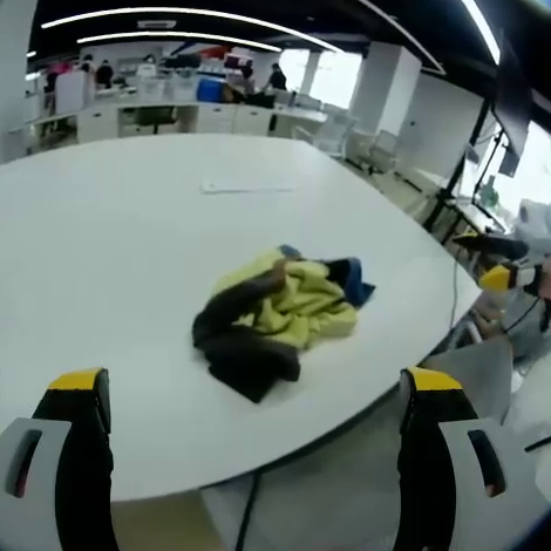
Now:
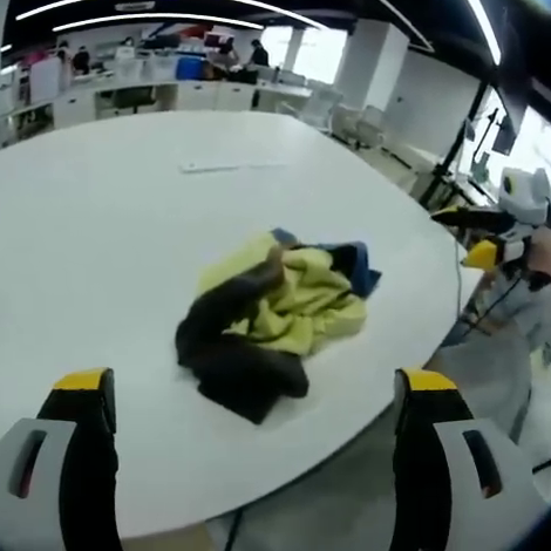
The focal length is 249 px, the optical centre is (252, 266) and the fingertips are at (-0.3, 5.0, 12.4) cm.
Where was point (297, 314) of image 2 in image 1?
[295, 314]
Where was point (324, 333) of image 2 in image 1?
[318, 332]
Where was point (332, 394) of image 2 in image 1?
[323, 384]
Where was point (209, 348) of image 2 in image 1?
[220, 336]
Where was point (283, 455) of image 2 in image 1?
[276, 431]
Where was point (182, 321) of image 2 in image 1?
[199, 314]
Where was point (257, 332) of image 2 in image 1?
[260, 326]
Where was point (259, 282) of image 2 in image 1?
[264, 285]
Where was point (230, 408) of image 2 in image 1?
[234, 388]
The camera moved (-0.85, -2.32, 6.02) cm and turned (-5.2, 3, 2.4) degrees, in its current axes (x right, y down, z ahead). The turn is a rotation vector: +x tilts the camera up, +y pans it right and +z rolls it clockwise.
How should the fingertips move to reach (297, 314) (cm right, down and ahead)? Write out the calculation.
Match in image 1: (295, 314)
Lens distortion: small
Corrected for the turn = (295, 314) rotated by (5.2, -3, -2.4) degrees = (283, 289)
Parallax in y = 289 - 314 = -25 px
Pixels from centre = 289 - 266 = 23 px
Depth = (focal length * move down - pixels from centre * move ahead) / parallax = (249 * (-2.32) - 23 * 6.02) / (-25) = (-577.68 - 138.46) / (-25) = -716.14 / (-25) = 28.6 cm
Right of the camera ≈ 5.2 cm
Down from the camera ≈ 5.7 cm
Offset = (right, down, depth) - fingertips = (5.2, 5.7, 28.6) - (-0.3, 5.0, 12.4) = (5.5, 0.7, 16.2) cm
If I closed now, would that point be between the fingertips? no
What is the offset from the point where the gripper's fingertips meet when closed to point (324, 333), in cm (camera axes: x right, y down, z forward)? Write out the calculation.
Match in image 1: (318, 332)
Lens distortion: small
Corrected for the turn = (318, 332) rotated by (5.2, -3, -2.4) degrees = (305, 305)
Parallax in y = 305 - 333 = -28 px
Pixels from centre = 305 - 266 = 39 px
Depth = (focal length * move down - pixels from centre * move ahead) / parallax = (249 * (-2.32) - 39 * 6.02) / (-28) = (-577.68 - 234.78) / (-28) = -812.46 / (-28) = 29.0 cm
Right of the camera ≈ 8.8 cm
Down from the camera ≈ 8.2 cm
Offset = (right, down, depth) - fingertips = (8.8, 8.2, 29.0) - (-0.3, 5.0, 12.4) = (9.1, 3.2, 16.6) cm
If I closed now, would that point be between the fingertips? no
